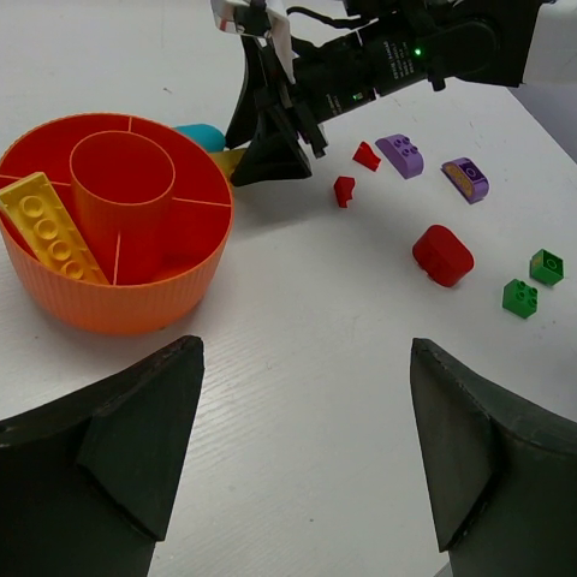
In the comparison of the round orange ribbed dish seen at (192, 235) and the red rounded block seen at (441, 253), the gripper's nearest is the round orange ribbed dish.
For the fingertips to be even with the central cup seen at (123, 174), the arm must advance 18 cm.
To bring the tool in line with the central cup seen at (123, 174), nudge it left.
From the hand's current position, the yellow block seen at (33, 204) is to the left.
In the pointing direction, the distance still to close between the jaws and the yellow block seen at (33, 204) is 14 cm.
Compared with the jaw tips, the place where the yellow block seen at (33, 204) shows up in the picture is higher.
